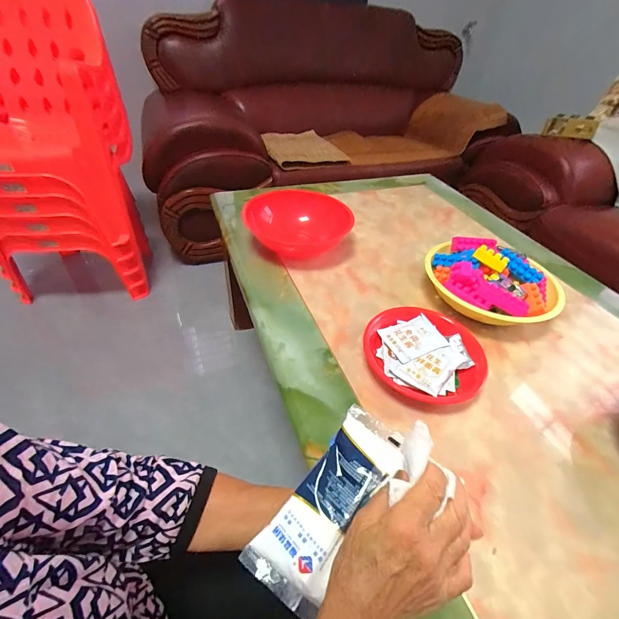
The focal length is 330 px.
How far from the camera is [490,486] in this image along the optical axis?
41.8cm

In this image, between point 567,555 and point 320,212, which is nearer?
point 567,555

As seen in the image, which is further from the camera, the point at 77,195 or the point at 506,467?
the point at 77,195

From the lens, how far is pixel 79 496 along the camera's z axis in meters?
0.250

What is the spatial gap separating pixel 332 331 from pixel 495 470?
317 millimetres

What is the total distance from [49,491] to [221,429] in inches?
30.90

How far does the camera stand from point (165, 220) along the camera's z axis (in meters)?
1.398

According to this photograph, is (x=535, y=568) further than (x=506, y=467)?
No

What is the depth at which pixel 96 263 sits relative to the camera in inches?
66.21

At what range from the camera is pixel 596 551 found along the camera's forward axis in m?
0.371

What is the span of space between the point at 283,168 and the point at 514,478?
1.306m

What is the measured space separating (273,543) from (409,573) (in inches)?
4.82

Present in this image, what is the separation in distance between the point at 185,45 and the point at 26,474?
6.132 ft

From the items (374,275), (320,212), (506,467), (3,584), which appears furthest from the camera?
(320,212)

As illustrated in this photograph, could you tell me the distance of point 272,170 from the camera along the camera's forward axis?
139.8cm

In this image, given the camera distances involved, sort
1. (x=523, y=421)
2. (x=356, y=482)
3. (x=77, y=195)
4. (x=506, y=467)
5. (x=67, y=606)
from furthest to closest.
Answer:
(x=77, y=195), (x=523, y=421), (x=506, y=467), (x=356, y=482), (x=67, y=606)

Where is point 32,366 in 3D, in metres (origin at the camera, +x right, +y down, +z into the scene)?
(-0.979, 0.201, 1.166)

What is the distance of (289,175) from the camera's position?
1.419 meters

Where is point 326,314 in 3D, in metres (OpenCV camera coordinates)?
(0.034, 0.009, 0.638)

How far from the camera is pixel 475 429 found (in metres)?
0.474

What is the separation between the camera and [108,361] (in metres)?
1.236

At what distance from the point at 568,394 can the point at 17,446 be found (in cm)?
69.2

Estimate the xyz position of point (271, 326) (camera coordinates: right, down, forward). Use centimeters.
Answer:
(-6.9, 3.1, 60.3)
